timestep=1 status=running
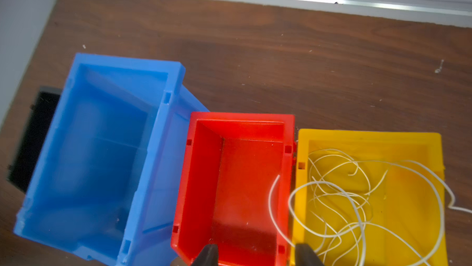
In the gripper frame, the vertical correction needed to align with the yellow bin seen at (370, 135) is 2.7 cm up.
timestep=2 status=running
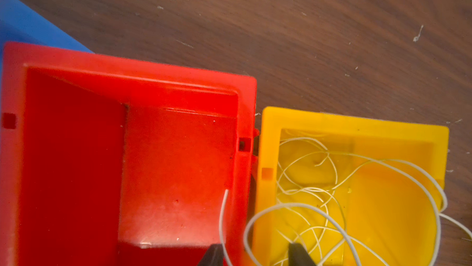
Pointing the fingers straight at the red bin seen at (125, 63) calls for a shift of 6.8 cm left and 8.6 cm up.
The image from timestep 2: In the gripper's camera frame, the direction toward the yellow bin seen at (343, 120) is up.
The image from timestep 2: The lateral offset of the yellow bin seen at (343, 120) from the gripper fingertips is 6.1 cm right.
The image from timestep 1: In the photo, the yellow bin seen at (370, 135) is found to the right of the gripper.
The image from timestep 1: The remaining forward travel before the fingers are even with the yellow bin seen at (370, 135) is 9.9 cm.
